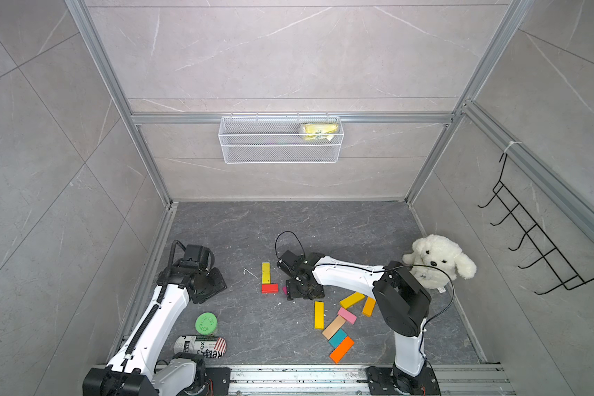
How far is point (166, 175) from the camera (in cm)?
115.9
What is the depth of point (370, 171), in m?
1.15
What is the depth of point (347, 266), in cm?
60.0
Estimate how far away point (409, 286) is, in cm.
51.5
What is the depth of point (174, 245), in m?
0.63
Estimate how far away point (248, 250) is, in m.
1.05
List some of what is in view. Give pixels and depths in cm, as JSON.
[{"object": "tan wooden block", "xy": [339, 320], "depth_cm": 86.1}, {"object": "yellow block", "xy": [266, 266], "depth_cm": 98.7}, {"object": "yellow block", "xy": [319, 307], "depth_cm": 88.9}, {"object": "pink block", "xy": [346, 314], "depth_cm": 87.5}, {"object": "white wire basket", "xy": [298, 141], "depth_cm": 90.8}, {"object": "teal block", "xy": [339, 337], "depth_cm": 82.3}]
